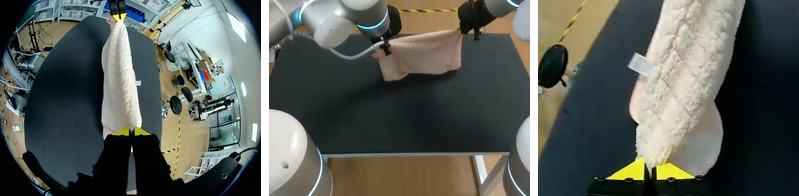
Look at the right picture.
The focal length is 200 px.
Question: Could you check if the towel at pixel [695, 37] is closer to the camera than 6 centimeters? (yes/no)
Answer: No.

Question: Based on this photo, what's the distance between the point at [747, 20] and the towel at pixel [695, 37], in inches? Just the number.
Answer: 11.2

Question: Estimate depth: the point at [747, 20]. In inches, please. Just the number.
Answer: 13.1

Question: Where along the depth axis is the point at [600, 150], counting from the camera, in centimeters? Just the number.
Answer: 38.0

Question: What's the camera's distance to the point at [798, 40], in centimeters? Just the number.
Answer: 29.1

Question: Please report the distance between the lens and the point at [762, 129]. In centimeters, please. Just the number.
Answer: 28.8

